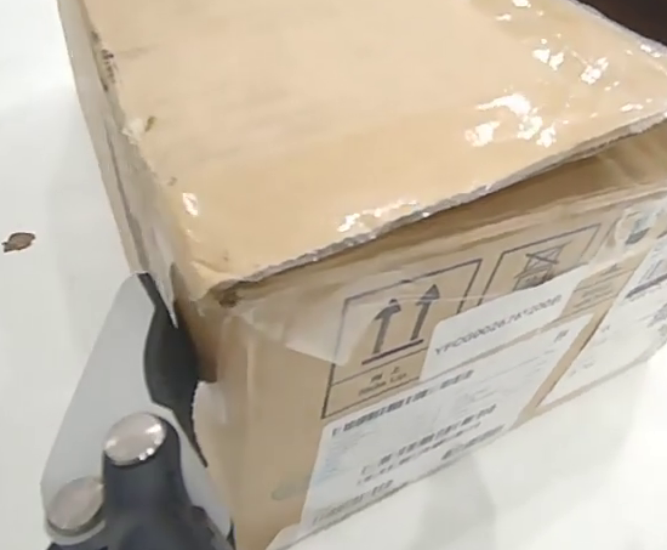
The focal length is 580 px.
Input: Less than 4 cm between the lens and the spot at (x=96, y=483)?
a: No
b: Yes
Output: a
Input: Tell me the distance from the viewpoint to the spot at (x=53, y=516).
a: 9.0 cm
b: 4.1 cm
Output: a
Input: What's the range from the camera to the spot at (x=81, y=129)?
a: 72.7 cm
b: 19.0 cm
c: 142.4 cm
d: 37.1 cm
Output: d
